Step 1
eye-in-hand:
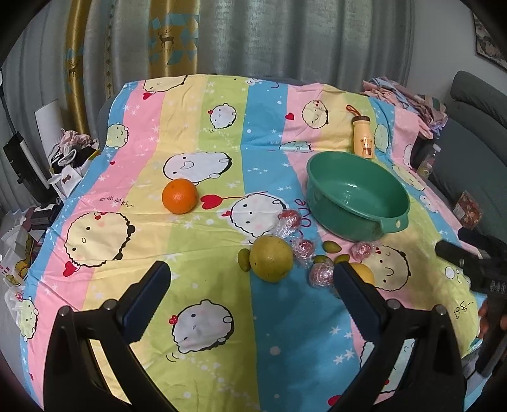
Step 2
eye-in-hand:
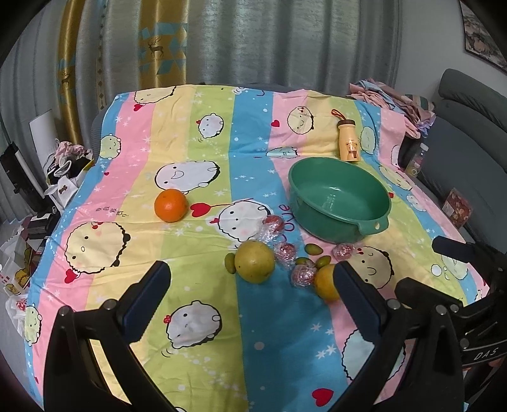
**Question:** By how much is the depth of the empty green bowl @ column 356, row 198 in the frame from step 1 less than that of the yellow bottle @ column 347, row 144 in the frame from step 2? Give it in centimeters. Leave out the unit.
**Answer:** 15.9

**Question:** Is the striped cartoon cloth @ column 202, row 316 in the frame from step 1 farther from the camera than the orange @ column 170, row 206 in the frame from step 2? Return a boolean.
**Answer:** false

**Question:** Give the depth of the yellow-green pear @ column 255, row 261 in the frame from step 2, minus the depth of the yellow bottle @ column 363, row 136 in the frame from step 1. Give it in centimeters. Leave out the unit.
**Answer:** -26.5

